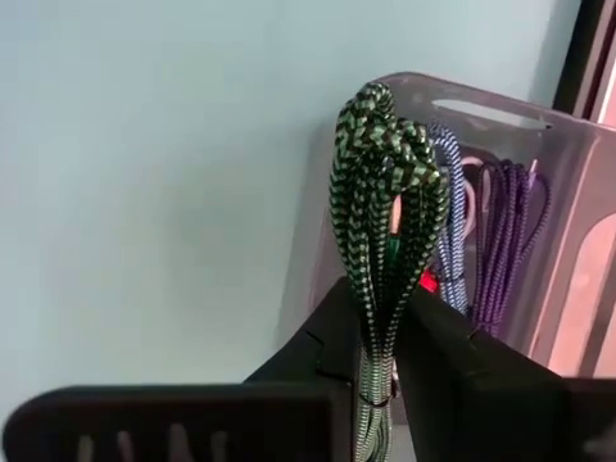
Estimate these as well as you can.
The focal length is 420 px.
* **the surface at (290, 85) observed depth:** 20.8 cm
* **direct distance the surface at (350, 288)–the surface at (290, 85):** 14.3 cm
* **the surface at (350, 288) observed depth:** 9.5 cm
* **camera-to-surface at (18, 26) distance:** 18.3 cm
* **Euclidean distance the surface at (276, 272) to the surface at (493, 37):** 17.6 cm
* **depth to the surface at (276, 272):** 22.8 cm
